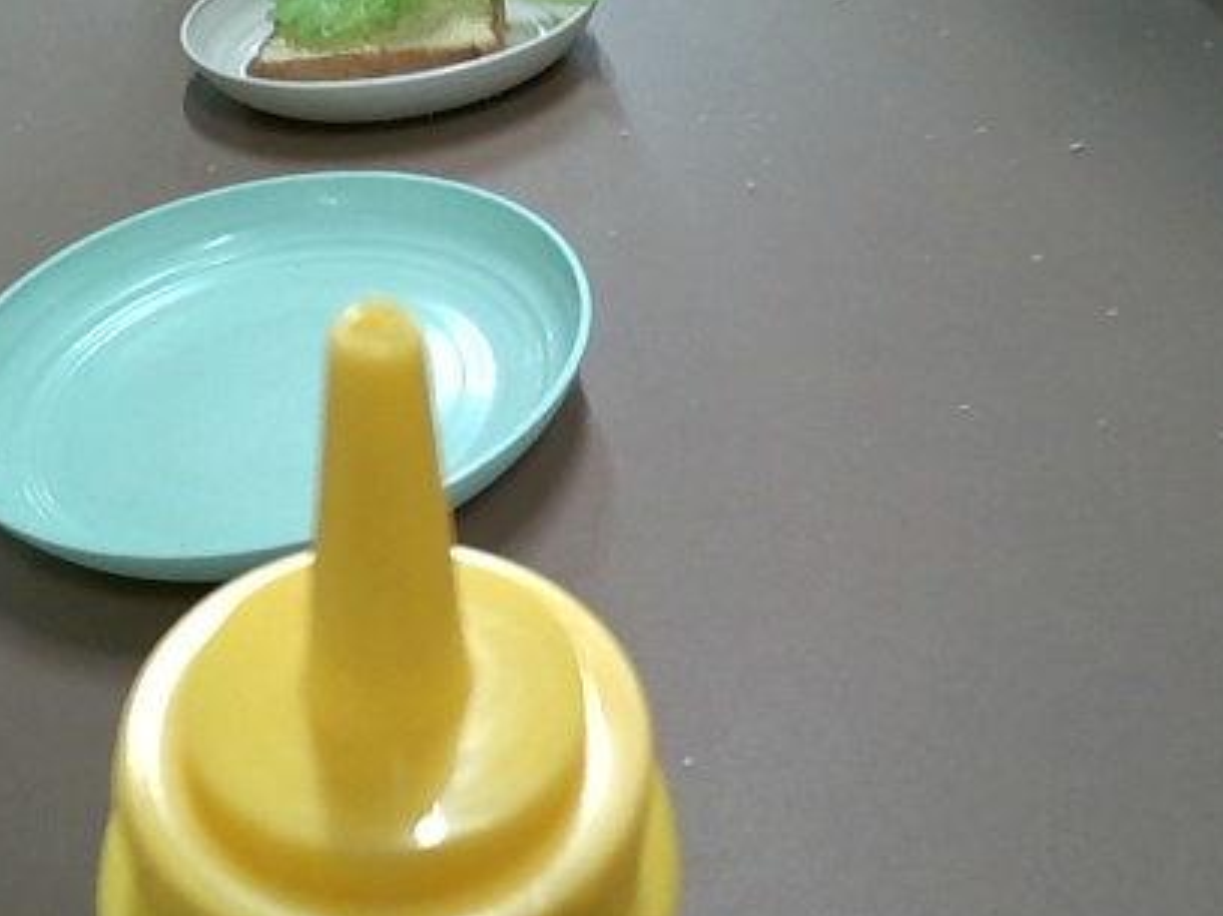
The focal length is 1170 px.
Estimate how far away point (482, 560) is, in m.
0.097
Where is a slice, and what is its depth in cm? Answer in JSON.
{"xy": [455, 25], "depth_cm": 52.2}
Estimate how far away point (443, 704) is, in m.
0.085
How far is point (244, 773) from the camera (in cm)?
8.0
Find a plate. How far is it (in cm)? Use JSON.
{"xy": [127, 409], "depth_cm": 36.5}
